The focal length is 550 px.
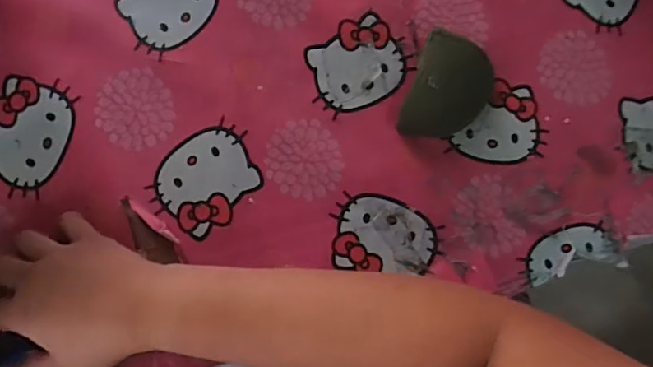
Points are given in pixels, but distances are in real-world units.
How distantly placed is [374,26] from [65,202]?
29.4cm

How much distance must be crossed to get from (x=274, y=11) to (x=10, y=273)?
288mm

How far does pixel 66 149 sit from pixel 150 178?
7.2cm

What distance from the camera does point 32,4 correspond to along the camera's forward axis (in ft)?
1.497

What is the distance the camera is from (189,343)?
1.097 feet

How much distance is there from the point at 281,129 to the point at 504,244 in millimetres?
210

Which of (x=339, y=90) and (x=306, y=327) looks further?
(x=339, y=90)

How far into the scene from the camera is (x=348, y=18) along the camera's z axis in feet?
1.549

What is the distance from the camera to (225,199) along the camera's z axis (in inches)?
17.64

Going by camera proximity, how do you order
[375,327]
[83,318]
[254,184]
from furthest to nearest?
[254,184]
[83,318]
[375,327]

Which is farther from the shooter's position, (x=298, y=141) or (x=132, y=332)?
(x=298, y=141)

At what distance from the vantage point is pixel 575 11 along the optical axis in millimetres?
488

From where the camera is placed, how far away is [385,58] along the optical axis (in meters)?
0.472

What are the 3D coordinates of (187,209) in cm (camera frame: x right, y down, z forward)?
(-11.3, 2.1, 44.6)

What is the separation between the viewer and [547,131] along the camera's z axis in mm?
467

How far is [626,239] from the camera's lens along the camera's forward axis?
1.521 ft

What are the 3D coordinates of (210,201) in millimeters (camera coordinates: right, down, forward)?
(-94, 14, 448)

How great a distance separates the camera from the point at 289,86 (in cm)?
46.5

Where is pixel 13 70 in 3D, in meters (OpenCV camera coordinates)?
(-0.255, -0.092, 0.447)

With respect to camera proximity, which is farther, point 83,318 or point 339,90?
point 339,90

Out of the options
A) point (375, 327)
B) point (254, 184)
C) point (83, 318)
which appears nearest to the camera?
point (375, 327)

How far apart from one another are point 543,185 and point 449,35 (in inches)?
5.95

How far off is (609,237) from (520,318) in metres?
0.209
